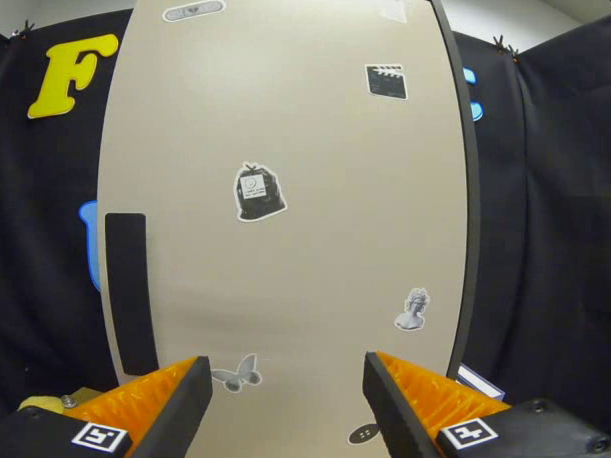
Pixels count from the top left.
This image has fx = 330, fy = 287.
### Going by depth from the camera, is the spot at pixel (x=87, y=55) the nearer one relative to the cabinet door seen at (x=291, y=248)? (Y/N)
N

